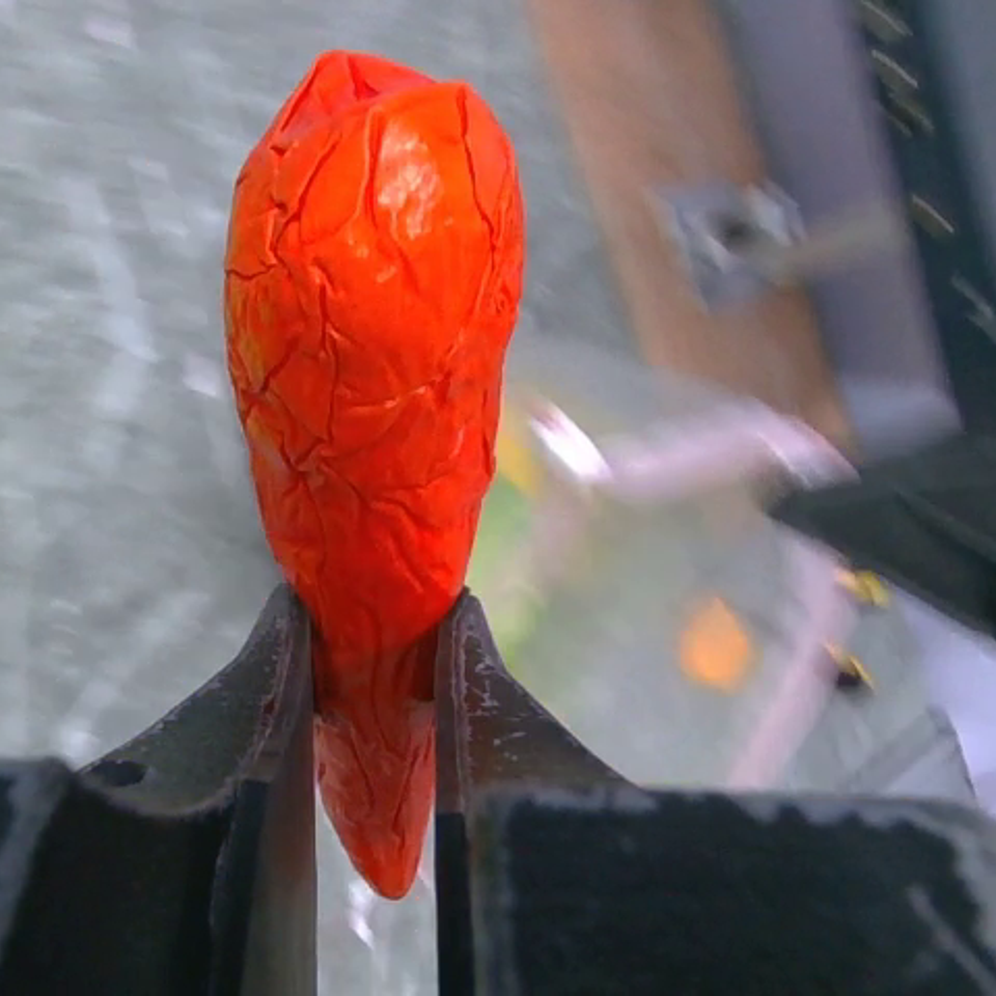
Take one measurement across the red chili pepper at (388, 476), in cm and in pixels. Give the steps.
Real size ~ 3.0 cm
Opposite edges: (249, 455), (487, 492)
Apparent size = sqrt((487 - 249)**2 + (492 - 455)**2) = 241 px
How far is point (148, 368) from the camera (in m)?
0.46
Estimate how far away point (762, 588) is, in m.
0.71
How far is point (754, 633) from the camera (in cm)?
69.2
